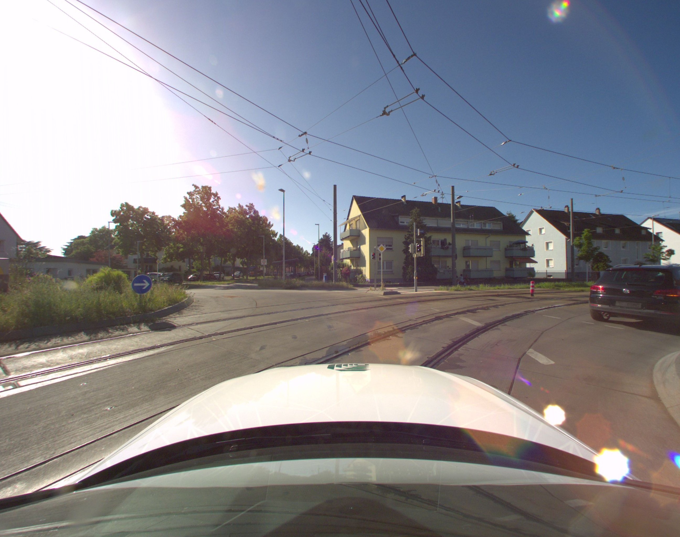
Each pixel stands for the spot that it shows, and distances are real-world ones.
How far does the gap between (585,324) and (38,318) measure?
13.9 metres

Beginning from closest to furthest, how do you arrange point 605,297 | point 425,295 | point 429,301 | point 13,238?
1. point 605,297
2. point 429,301
3. point 425,295
4. point 13,238

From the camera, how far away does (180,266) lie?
212ft

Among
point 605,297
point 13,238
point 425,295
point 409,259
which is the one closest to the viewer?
point 605,297

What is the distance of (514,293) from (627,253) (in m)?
45.7

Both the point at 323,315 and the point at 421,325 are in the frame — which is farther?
the point at 323,315

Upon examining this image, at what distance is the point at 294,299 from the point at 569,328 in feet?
32.7

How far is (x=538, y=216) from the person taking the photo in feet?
142

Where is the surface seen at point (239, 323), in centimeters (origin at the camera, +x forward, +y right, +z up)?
(696, -288, -152)

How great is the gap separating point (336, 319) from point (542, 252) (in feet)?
159

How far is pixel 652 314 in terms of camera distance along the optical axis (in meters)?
5.90

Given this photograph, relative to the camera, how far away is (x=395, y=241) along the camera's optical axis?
31.0 meters

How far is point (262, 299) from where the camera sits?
11949mm

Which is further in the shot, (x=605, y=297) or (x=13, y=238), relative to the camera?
(x=13, y=238)

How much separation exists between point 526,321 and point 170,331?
9.41m

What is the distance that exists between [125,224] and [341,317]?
41913 millimetres

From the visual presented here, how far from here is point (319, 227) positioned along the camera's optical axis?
38918mm

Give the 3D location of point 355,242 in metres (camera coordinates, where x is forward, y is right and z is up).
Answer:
(35.17, 1.47, 3.37)

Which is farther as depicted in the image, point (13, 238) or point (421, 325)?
point (13, 238)

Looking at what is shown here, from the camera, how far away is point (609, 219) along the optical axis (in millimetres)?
46512

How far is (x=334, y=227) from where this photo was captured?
82.9ft

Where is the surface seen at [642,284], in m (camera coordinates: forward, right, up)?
(6.15, 7.20, -0.43)

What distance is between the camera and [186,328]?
20.5ft
